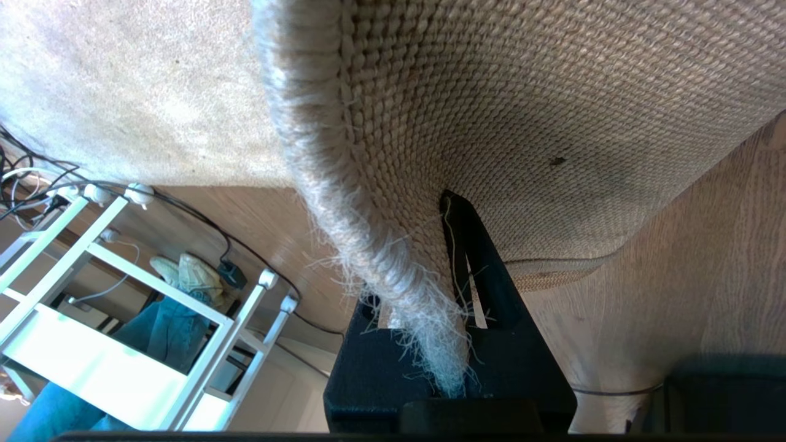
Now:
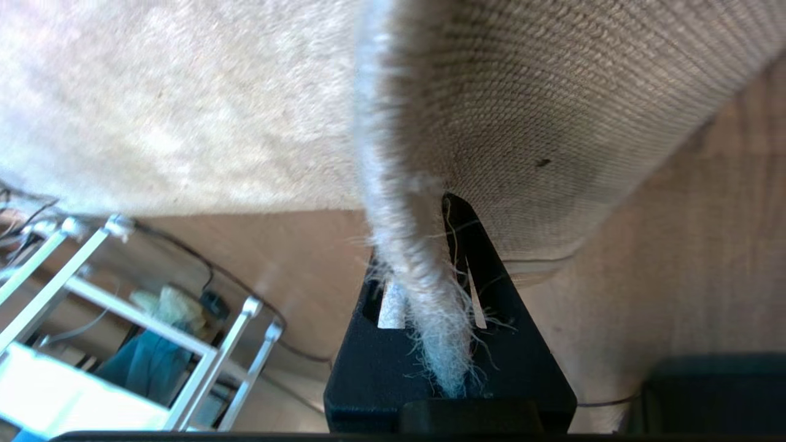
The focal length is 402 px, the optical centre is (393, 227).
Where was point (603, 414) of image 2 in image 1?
[618, 403]
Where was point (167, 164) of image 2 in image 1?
[185, 133]
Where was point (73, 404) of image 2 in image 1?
[97, 364]
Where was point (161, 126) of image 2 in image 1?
[179, 95]
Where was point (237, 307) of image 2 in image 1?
[253, 278]
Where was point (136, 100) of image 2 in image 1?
[152, 66]
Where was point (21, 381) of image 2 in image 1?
[49, 339]
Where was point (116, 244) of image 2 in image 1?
[136, 210]
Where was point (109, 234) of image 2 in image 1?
[129, 202]
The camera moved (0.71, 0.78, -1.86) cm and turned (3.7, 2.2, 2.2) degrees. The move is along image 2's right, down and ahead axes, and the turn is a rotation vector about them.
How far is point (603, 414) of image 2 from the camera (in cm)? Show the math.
In image 1: (618, 403)
Lens distortion: small
Without the rotation = (618, 403) rotated by (-3.7, -2.2, -2.2) degrees = (612, 422)
Shift in x = 612 - 603 = 9 px, too small to triangulate
Depth ~ 81.9 cm
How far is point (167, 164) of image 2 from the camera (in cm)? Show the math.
In image 1: (185, 133)
Lens distortion: small
Without the rotation = (185, 133) rotated by (-3.7, -2.2, -2.2) degrees = (165, 167)
Shift in y = 167 - 164 = 3 px, too small to triangulate
Depth ~ 58.6 cm
